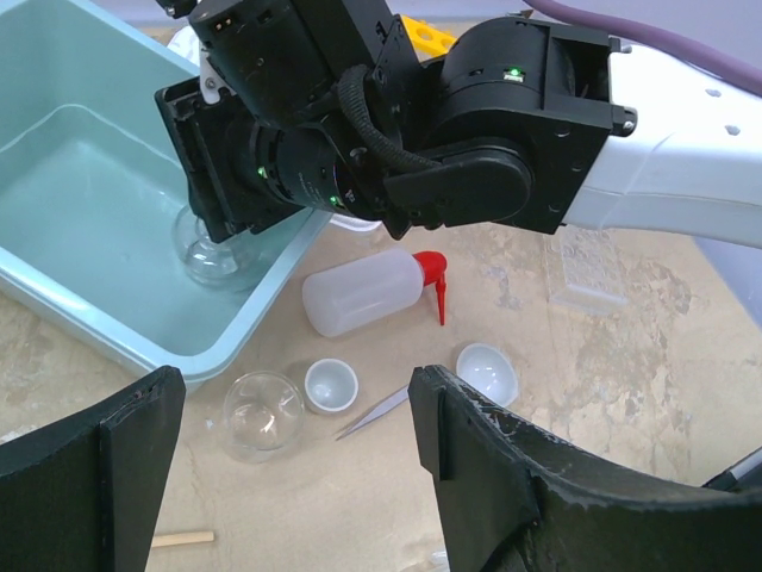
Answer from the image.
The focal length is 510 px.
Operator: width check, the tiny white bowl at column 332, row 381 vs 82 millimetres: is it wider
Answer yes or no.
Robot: No
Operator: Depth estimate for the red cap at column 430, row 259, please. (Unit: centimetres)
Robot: 50.5
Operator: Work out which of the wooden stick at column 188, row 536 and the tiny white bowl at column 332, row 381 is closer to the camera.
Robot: wooden stick
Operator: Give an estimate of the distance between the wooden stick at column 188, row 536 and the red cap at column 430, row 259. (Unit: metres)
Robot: 0.321
